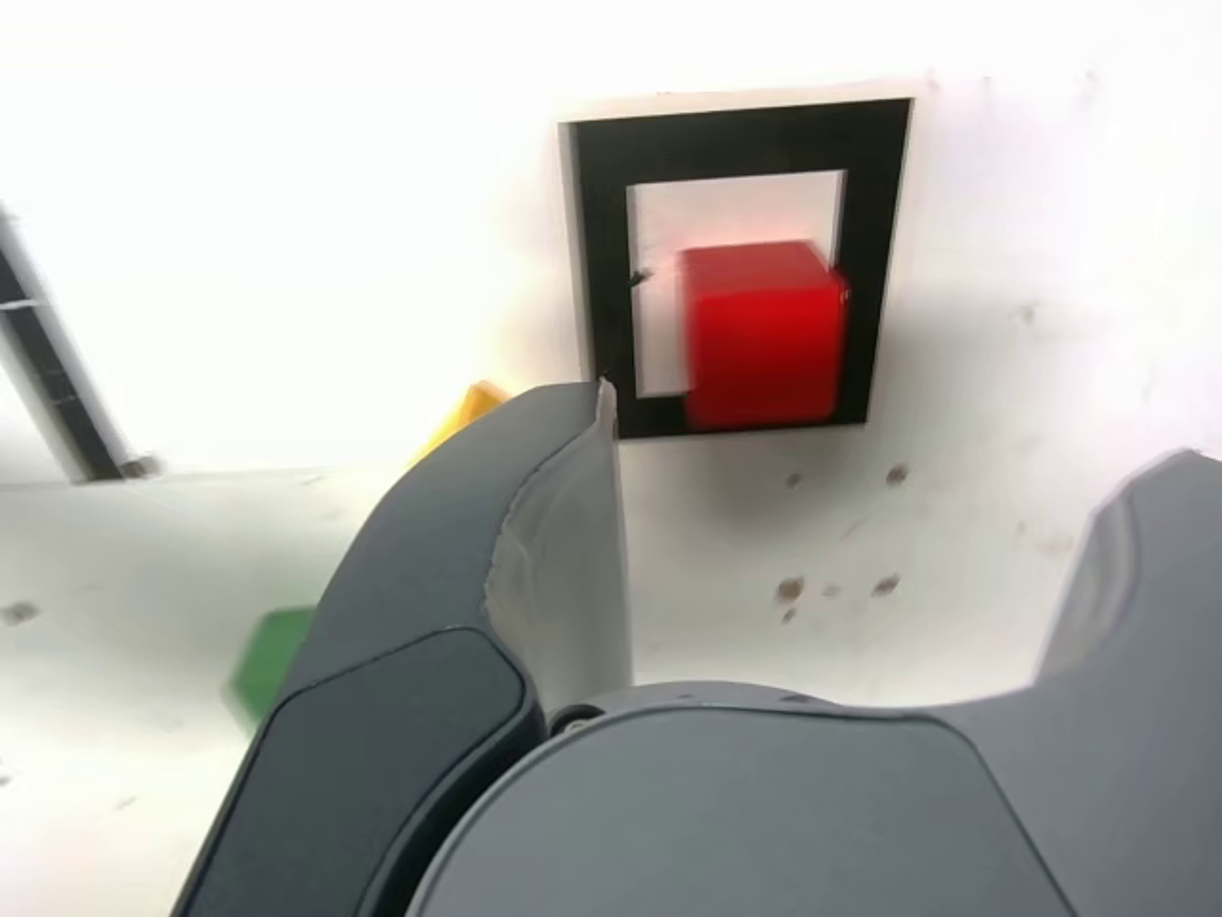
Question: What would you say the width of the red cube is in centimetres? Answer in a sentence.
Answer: Measured across, the red cube comes to 4.2 cm.

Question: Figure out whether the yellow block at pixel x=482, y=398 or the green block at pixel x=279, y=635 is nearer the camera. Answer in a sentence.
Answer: When the green block at pixel x=279, y=635 and the yellow block at pixel x=482, y=398 are compared by distance to the camera, the closer is the yellow block.

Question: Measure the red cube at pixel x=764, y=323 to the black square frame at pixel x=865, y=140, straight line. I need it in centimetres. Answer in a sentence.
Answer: Going straight from the red cube at pixel x=764, y=323 to the black square frame at pixel x=865, y=140 covers 6.6 cm.

